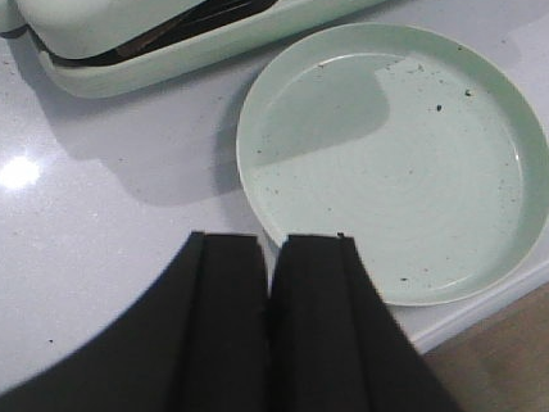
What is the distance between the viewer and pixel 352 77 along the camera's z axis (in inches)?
15.79

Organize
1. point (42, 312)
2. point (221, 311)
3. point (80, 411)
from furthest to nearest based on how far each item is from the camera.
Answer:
point (42, 312), point (221, 311), point (80, 411)

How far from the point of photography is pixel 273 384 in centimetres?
8.6

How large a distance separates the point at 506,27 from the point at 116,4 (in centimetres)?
27.7

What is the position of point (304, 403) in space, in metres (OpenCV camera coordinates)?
(0.003, 0.022, 0.075)

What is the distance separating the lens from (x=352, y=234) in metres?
0.36

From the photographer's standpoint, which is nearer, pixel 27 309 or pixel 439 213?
pixel 27 309

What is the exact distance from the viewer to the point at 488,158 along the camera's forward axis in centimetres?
38.4

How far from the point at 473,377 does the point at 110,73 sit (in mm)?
951

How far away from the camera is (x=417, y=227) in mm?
362

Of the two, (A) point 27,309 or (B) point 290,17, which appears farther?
(B) point 290,17

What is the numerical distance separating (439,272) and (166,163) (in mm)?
169

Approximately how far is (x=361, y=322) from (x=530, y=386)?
3.704 feet

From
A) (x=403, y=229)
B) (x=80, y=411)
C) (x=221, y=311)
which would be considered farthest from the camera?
(x=403, y=229)

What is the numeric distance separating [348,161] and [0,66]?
0.752 feet

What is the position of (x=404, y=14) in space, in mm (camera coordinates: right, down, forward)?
(92, -134, 431)

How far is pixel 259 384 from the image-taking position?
0.08 meters

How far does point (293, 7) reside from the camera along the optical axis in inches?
14.08

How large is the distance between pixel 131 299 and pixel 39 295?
0.05 m

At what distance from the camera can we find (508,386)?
110.1 cm

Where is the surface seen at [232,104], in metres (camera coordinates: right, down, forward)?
(-0.027, -0.064, 0.395)

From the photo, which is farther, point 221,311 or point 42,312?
point 42,312

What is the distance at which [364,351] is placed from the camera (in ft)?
0.28
